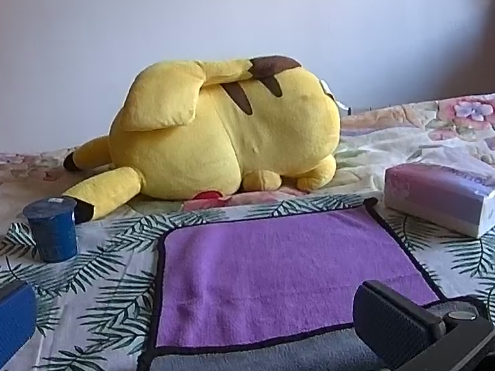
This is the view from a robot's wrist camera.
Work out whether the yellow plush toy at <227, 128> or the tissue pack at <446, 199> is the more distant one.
The yellow plush toy
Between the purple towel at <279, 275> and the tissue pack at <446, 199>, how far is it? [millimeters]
Roughly 241 mm
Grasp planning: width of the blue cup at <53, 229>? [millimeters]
Roughly 57 mm
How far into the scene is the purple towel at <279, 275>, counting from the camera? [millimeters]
Roughly 509 mm
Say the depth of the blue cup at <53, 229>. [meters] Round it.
Roughly 0.57 m
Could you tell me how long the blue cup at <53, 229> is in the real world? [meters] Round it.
Roughly 0.08 m
